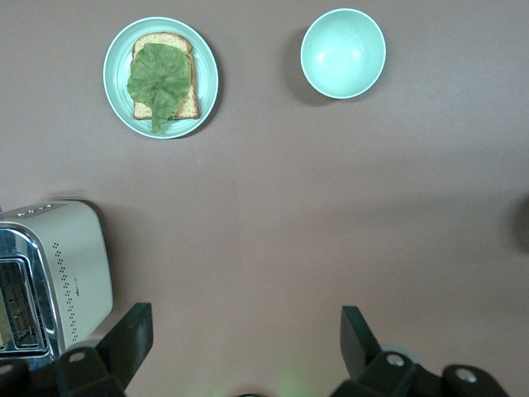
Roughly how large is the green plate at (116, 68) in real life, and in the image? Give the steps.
Physical size ≈ 20.1 cm
Edges: (161, 17), (161, 138)
Size in pixels = 138 - 17 = 121 px
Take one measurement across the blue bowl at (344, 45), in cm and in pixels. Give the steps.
Physical size ≈ 13.4 cm
Edges: (301, 53), (385, 53)
Size in pixels = 385 - 301 = 84 px
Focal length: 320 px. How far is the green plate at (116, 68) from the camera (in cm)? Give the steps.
Distance from the camera = focal length × physical size / size in pixels = 320 × 20.1 / 121 = 53.2 cm
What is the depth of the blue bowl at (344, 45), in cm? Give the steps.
Distance from the camera = focal length × physical size / size in pixels = 320 × 13.4 / 84 = 51.0 cm
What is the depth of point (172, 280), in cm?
64.8
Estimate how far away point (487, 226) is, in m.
0.612
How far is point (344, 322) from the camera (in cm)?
14.3
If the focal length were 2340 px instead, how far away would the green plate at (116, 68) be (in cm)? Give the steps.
Distance from the camera = focal length × physical size / size in pixels = 2340 × 20.1 / 121 = 388.7 cm
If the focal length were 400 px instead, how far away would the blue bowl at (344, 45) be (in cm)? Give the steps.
Distance from the camera = focal length × physical size / size in pixels = 400 × 13.4 / 84 = 63.8 cm
